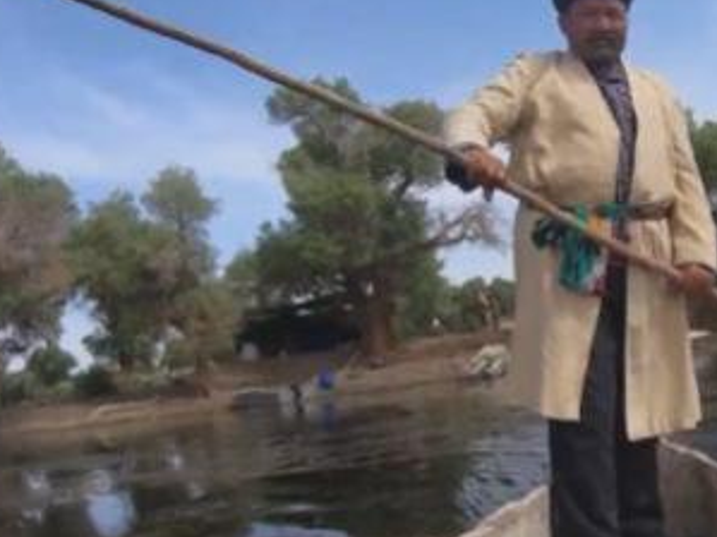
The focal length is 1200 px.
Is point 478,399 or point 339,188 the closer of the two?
point 478,399

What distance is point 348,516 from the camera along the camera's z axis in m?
10.2

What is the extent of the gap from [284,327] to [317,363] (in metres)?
3.84

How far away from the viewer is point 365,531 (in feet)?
30.6

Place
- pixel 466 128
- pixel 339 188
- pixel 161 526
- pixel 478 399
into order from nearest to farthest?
pixel 466 128
pixel 161 526
pixel 478 399
pixel 339 188

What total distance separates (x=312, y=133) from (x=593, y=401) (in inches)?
1621

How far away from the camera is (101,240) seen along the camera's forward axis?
4138 cm

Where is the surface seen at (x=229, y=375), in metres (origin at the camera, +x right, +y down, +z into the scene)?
(-4.71, 3.89, 43.67)

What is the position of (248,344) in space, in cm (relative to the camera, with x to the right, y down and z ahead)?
(-443, 304, 4824)

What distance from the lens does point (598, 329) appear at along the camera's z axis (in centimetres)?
322

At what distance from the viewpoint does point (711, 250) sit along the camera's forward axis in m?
3.43

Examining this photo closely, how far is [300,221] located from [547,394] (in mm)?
39491

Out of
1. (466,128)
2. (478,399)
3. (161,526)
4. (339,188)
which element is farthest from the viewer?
(339,188)

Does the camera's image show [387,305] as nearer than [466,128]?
No

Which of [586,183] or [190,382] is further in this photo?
[190,382]

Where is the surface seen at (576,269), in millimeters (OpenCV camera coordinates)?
(576, 4, 3170)

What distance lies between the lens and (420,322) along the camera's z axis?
48836 millimetres

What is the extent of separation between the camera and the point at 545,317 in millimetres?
3188

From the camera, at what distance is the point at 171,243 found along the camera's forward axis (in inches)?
1604

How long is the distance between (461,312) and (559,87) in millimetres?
47227

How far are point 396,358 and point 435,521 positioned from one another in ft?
108

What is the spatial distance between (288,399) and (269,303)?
12196mm

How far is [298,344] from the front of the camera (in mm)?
48124
